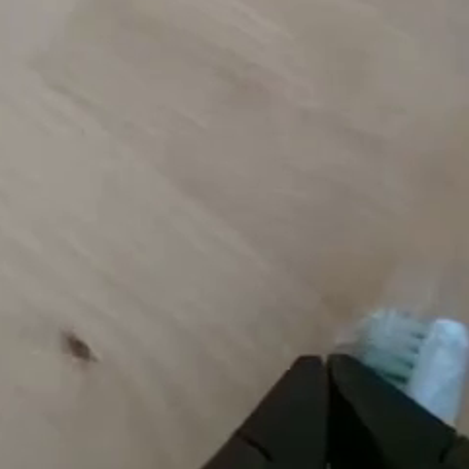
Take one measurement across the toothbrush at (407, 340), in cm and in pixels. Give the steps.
True size ~ 1.7 cm
Edge pixels: (371, 314), (464, 381)
Size in pixels = sqrt((464 - 371)**2 + (381 - 314)**2) = 115 px
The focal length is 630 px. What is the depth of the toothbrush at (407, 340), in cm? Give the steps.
Depth = focal length * true size / size in pixels = 630 * 1.7 / 115 = 9.3 cm
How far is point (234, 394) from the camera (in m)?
0.099
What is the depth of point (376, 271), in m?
0.099
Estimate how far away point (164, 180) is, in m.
0.101
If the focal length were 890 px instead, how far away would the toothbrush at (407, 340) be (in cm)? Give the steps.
Depth = focal length * true size / size in pixels = 890 * 1.7 / 115 = 13.2 cm
